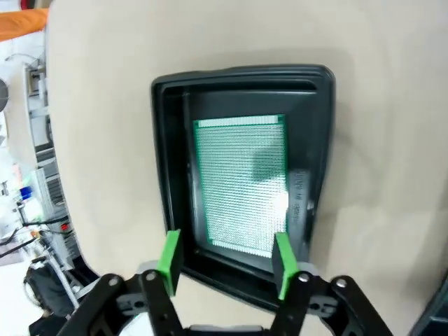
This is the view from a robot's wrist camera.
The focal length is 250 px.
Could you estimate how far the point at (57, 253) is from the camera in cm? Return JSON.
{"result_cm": 130.3}

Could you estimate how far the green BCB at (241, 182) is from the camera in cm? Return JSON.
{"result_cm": 20.6}

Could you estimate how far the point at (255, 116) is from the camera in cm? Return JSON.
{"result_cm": 18.0}

